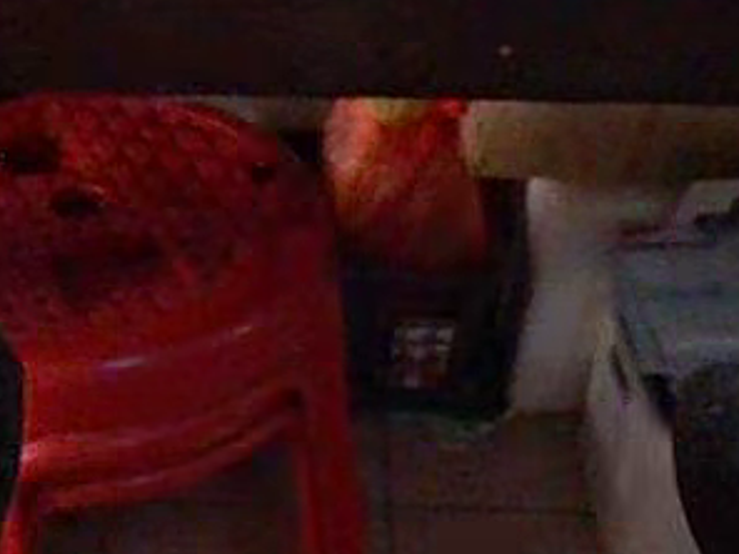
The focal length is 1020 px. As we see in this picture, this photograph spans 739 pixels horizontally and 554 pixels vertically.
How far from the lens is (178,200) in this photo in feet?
2.083

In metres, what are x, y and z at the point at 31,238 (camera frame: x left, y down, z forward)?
(0.203, -0.023, 0.599)

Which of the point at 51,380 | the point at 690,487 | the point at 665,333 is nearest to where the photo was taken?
the point at 690,487

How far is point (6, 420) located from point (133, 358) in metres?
0.450

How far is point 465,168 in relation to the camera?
3.228 feet

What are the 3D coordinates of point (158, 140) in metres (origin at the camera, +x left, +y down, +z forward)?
(0.143, -0.091, 0.686)

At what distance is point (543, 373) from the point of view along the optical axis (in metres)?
1.074

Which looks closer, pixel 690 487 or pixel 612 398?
pixel 690 487

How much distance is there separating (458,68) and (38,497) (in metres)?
0.332

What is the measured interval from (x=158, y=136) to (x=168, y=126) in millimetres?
15

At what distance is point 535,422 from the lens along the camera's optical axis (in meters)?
1.119

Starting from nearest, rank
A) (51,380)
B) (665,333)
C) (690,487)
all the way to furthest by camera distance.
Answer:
(690,487), (51,380), (665,333)

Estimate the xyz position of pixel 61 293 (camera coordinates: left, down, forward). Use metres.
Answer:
(0.173, 0.009, 0.562)

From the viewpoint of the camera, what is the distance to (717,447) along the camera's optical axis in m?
0.096

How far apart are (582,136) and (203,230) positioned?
1.321ft

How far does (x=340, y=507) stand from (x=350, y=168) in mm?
399

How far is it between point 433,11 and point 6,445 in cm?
29.0

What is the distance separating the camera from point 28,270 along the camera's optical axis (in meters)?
0.576

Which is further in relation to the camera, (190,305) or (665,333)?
(665,333)

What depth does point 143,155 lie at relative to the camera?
0.673 meters

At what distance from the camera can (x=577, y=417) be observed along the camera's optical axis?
1.125 m

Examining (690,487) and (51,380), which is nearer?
(690,487)

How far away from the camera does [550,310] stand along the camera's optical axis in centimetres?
102.0
